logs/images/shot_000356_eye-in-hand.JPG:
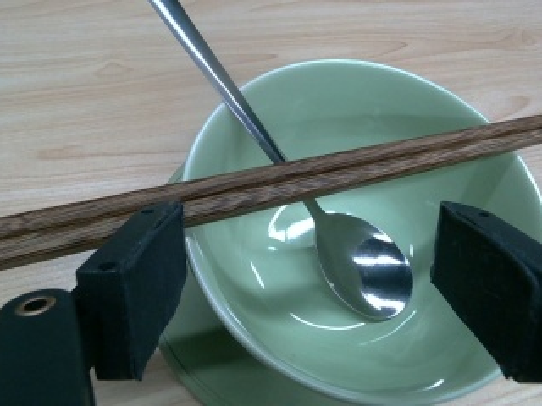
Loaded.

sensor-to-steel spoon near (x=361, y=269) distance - 14 centimetres
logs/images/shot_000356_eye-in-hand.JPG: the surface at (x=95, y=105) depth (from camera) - 21 centimetres
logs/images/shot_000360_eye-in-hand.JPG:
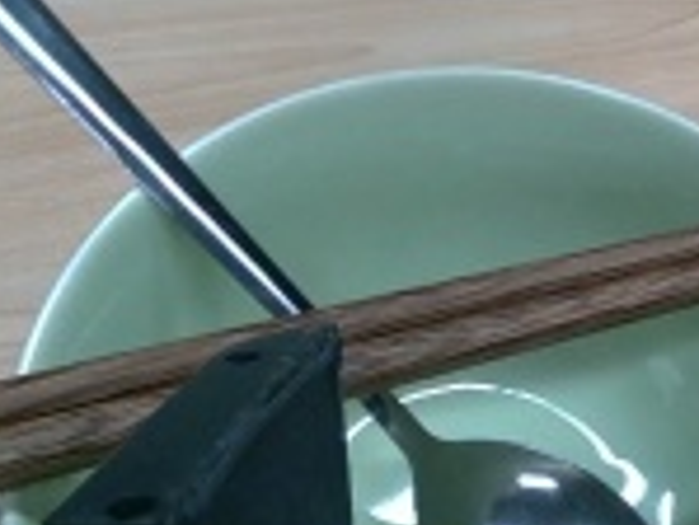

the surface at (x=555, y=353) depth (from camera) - 19 centimetres
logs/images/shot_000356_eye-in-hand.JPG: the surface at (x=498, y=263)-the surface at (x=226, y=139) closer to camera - the surface at (x=498, y=263)
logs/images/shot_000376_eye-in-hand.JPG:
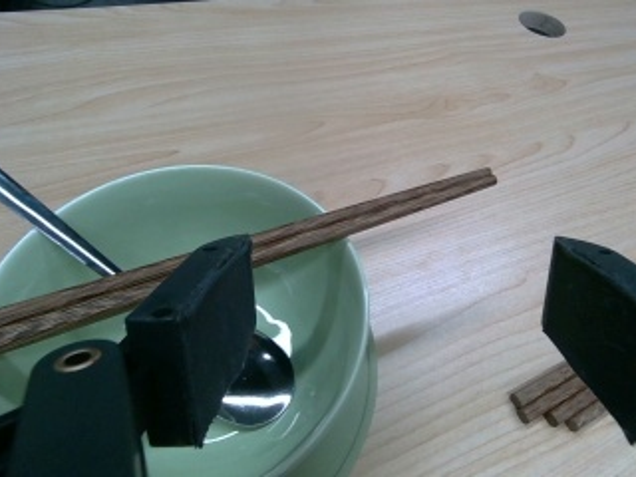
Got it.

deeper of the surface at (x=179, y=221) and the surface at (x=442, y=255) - the surface at (x=442, y=255)
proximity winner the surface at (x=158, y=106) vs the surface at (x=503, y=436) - the surface at (x=503, y=436)
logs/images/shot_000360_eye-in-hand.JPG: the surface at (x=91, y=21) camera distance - 29 centimetres
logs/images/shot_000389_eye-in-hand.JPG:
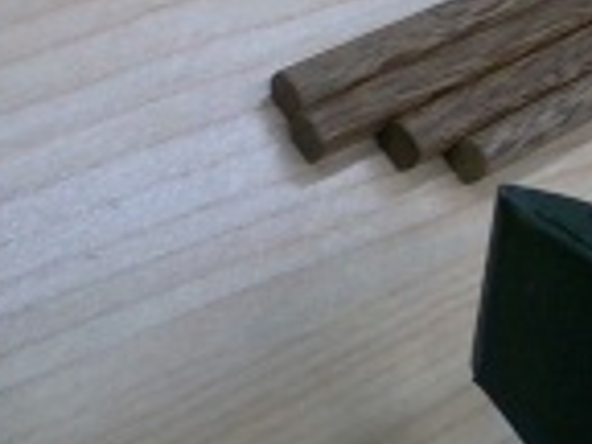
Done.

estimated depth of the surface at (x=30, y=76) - 13 centimetres
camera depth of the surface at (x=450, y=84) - 14 centimetres
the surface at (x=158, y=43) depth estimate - 13 centimetres
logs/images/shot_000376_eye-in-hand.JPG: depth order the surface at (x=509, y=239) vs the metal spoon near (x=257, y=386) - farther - the surface at (x=509, y=239)
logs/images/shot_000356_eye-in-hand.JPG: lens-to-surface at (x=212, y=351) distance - 15 centimetres
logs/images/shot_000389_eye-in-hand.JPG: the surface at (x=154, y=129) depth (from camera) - 13 centimetres
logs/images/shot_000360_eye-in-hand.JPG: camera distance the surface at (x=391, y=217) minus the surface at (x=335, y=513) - 9 centimetres
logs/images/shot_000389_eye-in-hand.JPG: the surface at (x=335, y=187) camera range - 13 centimetres
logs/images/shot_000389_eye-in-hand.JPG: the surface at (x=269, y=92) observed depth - 14 centimetres
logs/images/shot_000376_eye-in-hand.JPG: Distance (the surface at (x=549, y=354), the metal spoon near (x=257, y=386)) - 15 centimetres
